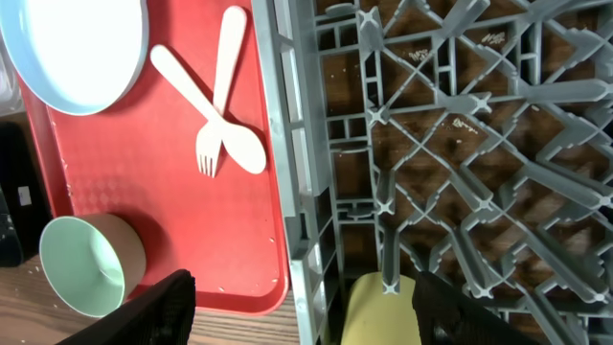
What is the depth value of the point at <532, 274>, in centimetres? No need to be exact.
Roughly 25cm.

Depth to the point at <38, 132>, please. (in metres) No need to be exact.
I'd say 0.36m.

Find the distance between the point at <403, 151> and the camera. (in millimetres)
Roughly 257mm from the viewpoint.

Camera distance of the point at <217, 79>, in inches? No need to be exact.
It's about 11in away.

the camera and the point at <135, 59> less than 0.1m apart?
Nope.

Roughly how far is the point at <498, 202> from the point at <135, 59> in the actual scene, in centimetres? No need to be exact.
Approximately 34cm.

